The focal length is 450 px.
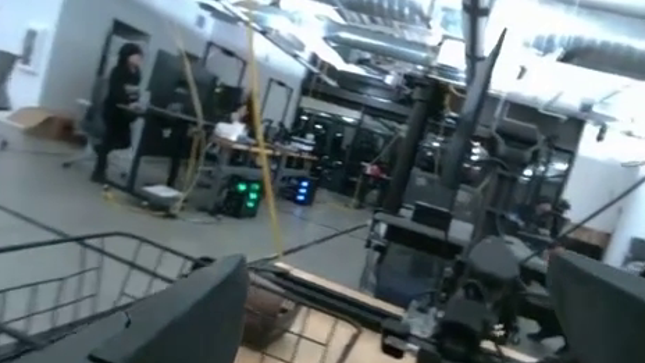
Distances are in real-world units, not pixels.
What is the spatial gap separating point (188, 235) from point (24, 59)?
9.746 feet

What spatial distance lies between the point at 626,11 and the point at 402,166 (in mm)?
3912

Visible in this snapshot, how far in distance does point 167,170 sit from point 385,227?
4.043m

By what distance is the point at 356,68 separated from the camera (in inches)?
212.87

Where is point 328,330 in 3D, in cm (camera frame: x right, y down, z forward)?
(1.1, 23.6, 71.2)

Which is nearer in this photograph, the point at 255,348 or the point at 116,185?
the point at 255,348

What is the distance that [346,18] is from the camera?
5.266 m

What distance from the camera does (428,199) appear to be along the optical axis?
126.4 cm

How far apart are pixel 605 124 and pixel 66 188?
5318mm

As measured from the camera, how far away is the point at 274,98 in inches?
211.28

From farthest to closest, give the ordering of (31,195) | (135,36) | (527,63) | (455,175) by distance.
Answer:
(135,36), (527,63), (31,195), (455,175)

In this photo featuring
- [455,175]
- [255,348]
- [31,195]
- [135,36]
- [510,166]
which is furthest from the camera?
[135,36]

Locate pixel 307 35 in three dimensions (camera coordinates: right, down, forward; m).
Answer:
(-0.162, -1.725, 5.377)

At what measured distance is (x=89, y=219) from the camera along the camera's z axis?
3.749 meters

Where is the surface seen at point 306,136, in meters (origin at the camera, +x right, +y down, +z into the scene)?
(-0.178, -0.525, 5.376)

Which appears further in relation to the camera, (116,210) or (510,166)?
(116,210)

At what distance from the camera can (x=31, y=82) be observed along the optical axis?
5.111 m

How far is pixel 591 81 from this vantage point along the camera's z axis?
14.347 ft

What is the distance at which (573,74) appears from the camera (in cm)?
442.3

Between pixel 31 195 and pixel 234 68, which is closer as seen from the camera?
pixel 31 195

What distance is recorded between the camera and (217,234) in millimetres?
4181

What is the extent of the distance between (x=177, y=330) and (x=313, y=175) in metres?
5.335

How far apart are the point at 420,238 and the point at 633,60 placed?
4093 mm
